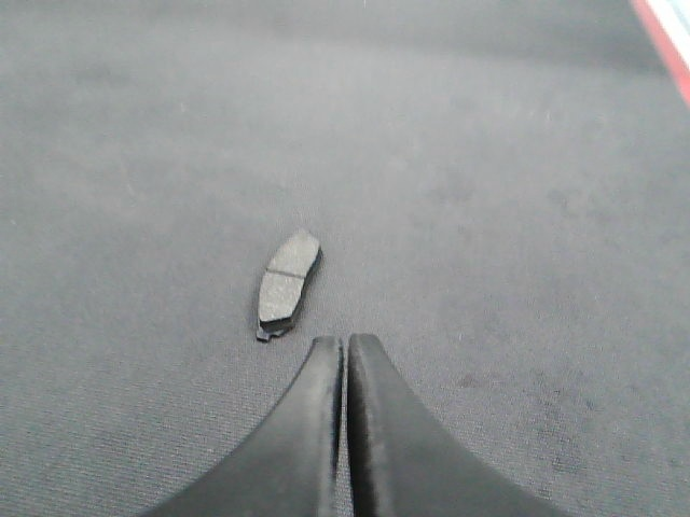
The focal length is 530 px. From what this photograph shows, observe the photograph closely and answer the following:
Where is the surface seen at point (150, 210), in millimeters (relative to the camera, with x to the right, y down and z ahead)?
(-178, -29, 493)

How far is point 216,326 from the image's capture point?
0.404m

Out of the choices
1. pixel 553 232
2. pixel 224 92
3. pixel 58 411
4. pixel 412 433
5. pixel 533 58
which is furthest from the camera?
pixel 533 58

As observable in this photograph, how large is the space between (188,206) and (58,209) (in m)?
0.114

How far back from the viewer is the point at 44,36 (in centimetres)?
73.5

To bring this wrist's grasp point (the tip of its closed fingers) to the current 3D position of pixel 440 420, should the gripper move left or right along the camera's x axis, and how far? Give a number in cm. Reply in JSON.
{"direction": "right", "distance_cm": 6.5}

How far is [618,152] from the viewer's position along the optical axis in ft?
1.965

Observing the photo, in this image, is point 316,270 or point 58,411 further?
point 316,270

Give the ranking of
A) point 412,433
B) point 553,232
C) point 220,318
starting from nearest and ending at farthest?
point 412,433
point 220,318
point 553,232

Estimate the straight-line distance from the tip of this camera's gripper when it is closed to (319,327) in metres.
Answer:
0.290

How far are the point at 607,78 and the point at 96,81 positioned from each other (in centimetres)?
66.5

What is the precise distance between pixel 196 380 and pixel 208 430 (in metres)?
0.038

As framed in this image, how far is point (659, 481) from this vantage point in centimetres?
33.6

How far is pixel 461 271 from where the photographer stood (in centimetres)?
45.6

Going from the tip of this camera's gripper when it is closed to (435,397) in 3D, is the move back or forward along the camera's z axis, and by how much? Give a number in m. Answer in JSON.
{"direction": "forward", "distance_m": 0.250}

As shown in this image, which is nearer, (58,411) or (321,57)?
(58,411)

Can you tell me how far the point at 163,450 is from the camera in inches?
13.27

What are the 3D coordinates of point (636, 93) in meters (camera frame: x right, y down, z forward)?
(0.384, -0.196, 0.705)

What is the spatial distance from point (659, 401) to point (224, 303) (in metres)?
0.324

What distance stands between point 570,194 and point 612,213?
43 mm

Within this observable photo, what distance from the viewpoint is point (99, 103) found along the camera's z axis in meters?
0.619

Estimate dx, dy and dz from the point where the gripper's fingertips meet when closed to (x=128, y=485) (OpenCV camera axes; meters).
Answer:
(-0.129, 0.116, 0.202)

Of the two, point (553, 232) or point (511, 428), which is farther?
point (553, 232)

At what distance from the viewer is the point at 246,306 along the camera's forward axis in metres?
0.419

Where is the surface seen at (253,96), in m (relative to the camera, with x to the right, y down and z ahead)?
(-0.110, -0.177, 0.650)

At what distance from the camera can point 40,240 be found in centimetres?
45.9

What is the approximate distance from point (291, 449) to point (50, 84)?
70.3cm
